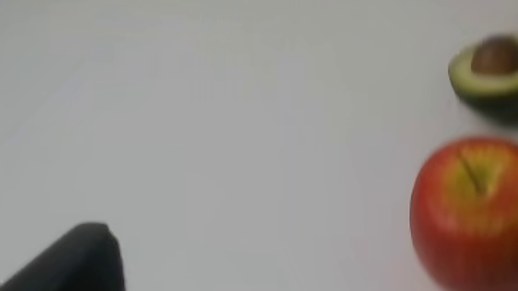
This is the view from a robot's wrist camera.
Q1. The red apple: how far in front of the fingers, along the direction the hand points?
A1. That'd be 256 mm.

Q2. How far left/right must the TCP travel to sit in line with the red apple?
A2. 51 mm to the right to line up with the red apple.

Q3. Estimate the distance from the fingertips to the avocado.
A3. Distance is 424 mm.

